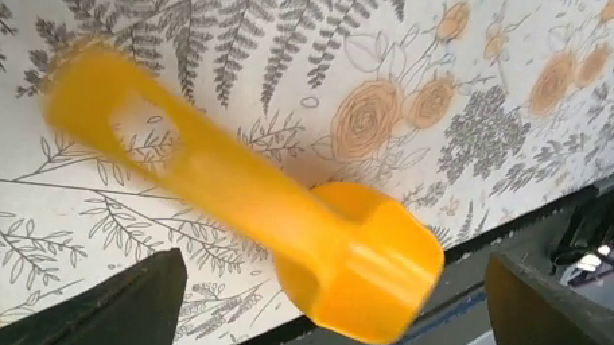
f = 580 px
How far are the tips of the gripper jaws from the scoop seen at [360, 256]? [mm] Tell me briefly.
It's 74 mm.
